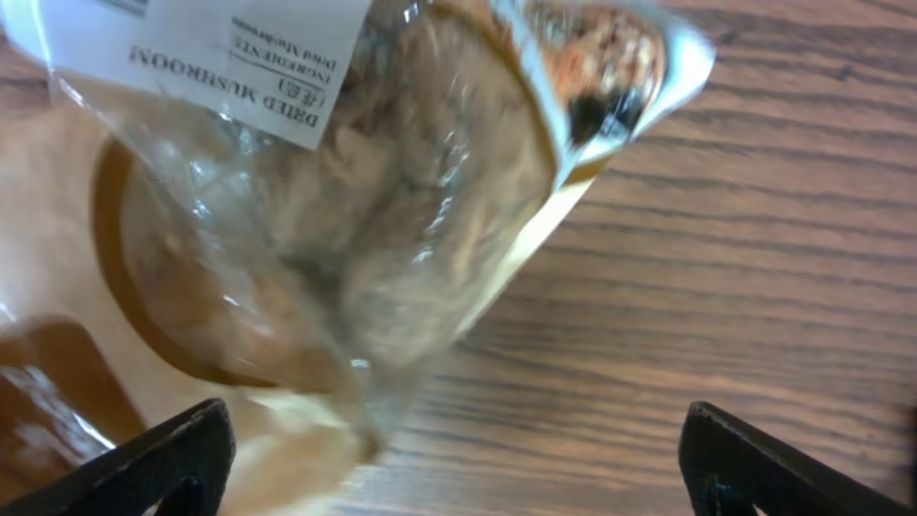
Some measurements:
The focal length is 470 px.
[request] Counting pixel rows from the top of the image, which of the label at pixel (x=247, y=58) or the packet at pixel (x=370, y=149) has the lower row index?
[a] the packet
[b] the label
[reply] [b]
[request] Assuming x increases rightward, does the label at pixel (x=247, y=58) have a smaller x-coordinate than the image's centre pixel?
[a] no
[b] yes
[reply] [b]
